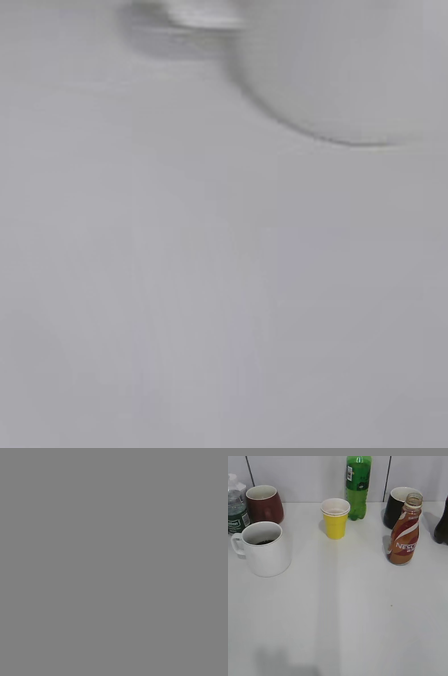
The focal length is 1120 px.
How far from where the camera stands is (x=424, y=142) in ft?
1.353

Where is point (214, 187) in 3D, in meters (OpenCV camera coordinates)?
(-0.003, -0.012, 0.388)

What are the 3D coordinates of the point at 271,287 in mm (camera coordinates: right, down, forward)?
(15, 21, 361)

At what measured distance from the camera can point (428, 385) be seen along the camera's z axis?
0.341 m

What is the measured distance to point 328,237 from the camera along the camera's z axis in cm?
37.8

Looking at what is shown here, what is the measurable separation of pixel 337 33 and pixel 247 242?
7.5 cm

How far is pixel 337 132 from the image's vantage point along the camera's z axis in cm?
40.6

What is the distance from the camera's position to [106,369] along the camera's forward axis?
1.094 ft

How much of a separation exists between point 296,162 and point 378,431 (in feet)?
0.360

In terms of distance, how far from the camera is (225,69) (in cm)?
42.9

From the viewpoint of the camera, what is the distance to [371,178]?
15.66 inches

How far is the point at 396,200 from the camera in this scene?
1.285 ft

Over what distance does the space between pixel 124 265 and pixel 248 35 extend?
0.102 m

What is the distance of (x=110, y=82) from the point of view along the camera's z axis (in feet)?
1.373

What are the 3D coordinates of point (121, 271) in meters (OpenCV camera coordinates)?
(-0.033, 0.015, 0.359)

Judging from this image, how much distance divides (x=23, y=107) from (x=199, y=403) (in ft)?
0.455
